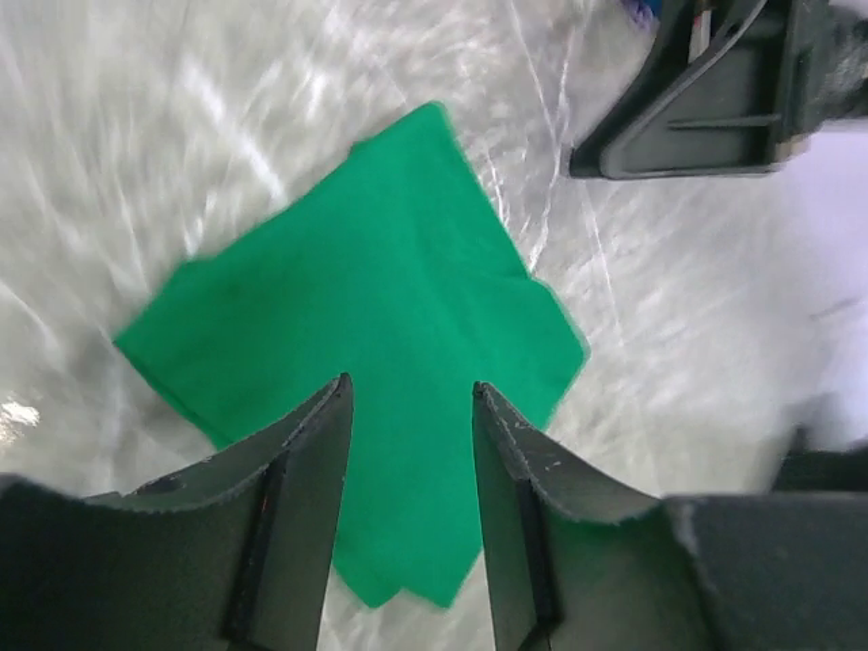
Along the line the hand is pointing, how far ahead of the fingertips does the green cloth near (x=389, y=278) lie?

124 millimeters

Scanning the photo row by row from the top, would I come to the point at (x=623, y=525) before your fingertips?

no

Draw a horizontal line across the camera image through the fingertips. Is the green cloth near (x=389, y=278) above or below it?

above

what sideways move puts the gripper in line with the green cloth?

19 millimeters left

